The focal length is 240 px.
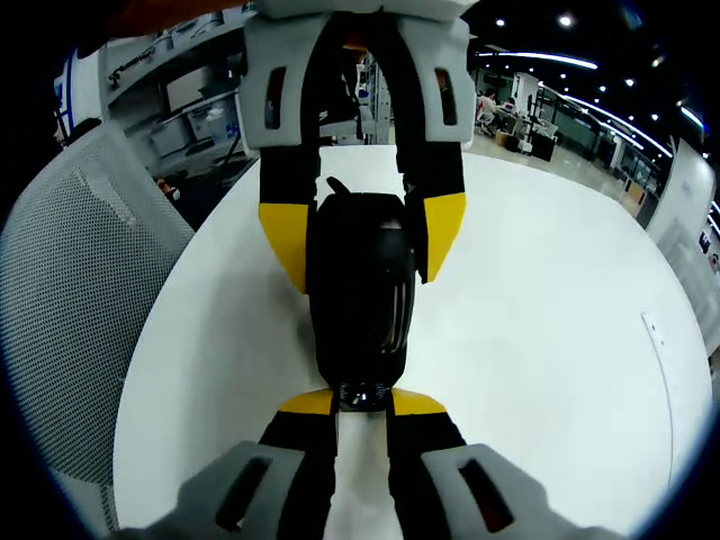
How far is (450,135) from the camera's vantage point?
0.259ft

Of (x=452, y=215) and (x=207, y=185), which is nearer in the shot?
(x=452, y=215)

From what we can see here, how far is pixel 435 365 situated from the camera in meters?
0.137

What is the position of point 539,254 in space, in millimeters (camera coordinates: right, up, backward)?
(197, 26, -211)

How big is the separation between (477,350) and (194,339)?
0.677 ft

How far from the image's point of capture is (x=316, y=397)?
0.302 feet

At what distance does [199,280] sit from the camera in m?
0.185

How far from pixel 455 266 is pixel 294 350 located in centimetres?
14.6

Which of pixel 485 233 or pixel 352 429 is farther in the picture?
pixel 485 233

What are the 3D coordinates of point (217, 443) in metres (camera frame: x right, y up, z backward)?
(-0.087, -0.099, -0.097)

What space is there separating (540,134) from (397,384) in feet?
16.607

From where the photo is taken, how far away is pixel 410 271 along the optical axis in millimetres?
94

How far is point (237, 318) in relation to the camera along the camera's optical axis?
0.159 m

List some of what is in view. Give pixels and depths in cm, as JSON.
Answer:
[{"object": "case", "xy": [360, 287], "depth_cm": 9.2}]

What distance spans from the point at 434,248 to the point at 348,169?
28.6cm

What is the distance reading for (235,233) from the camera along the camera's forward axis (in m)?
0.231

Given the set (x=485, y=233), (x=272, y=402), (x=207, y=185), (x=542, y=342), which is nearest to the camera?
(x=272, y=402)

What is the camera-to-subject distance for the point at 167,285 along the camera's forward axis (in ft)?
0.588
